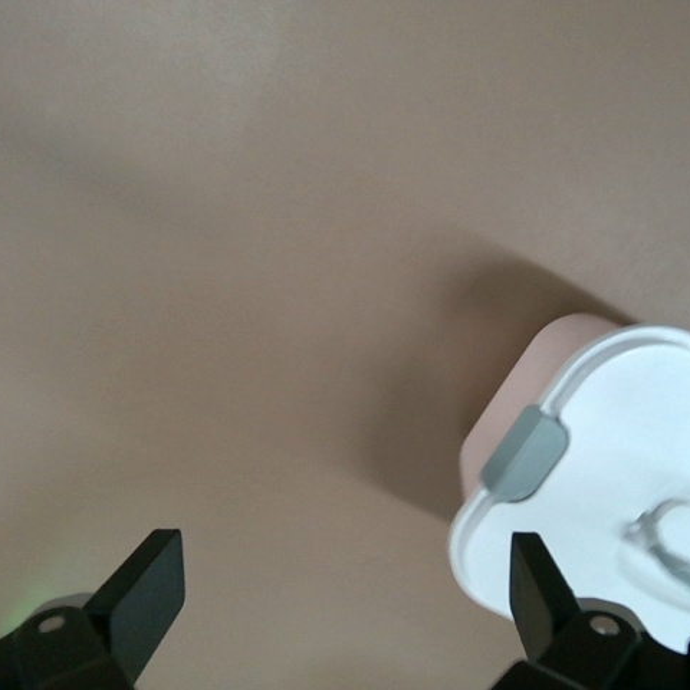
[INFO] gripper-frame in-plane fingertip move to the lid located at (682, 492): right 8.3 in, down 2.0 in
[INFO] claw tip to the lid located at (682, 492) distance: 11.7 in
